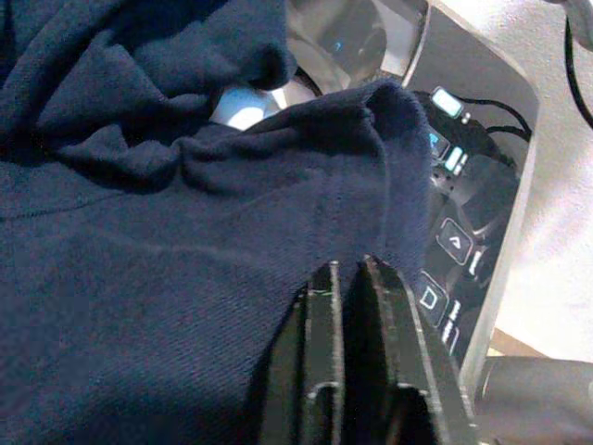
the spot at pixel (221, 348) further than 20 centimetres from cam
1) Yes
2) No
2
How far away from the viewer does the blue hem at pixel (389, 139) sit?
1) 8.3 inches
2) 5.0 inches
2
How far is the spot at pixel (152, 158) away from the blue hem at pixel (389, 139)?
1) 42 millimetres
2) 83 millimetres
2
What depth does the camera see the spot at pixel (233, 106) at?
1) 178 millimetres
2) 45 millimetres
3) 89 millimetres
1
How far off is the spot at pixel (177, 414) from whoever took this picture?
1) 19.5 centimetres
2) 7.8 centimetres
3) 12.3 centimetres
2
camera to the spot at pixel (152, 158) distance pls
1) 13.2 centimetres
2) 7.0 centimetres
1
